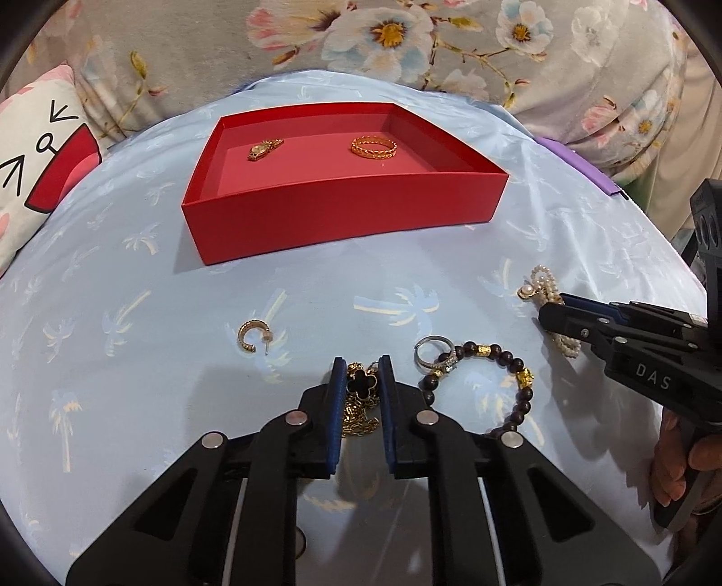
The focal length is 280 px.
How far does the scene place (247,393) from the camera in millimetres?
117

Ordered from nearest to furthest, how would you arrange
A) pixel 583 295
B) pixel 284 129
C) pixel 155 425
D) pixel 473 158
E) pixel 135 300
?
1. pixel 155 425
2. pixel 135 300
3. pixel 583 295
4. pixel 473 158
5. pixel 284 129

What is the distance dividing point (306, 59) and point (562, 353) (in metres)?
0.581

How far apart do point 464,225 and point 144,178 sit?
0.391m

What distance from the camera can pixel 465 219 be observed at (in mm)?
216

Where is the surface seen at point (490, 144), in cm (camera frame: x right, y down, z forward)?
(22.0, -25.1, 38.6)

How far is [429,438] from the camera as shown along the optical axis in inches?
2.71

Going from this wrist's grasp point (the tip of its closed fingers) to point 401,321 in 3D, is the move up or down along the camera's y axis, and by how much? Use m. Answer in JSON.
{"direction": "up", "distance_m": 0.019}

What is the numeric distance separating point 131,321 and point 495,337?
22.7 cm

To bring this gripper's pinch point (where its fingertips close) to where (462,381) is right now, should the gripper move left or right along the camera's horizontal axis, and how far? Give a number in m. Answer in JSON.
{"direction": "right", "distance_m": 0.052}

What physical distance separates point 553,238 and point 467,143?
24.0cm

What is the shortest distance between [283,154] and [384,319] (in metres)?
0.249

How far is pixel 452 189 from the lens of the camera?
18.7 centimetres

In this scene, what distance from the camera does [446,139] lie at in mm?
255

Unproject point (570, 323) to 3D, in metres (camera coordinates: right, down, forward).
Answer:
(0.124, 0.019, 0.130)

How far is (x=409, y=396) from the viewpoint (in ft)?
0.292

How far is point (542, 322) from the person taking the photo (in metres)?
0.153

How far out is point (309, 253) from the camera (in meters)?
0.182

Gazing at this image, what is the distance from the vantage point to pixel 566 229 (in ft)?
0.803

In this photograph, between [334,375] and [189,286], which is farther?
[189,286]

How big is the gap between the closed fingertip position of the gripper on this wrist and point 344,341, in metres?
0.016

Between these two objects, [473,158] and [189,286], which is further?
[473,158]

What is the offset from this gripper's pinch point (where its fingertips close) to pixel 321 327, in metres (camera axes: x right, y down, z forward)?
(-0.021, -0.016, 0.015)

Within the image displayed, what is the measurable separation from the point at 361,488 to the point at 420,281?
0.407 ft

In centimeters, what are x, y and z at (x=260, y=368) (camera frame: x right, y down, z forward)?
(-5.0, 3.7, 12.7)

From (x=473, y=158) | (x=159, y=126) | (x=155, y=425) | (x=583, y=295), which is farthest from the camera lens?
(x=159, y=126)

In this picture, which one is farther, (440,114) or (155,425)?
(440,114)
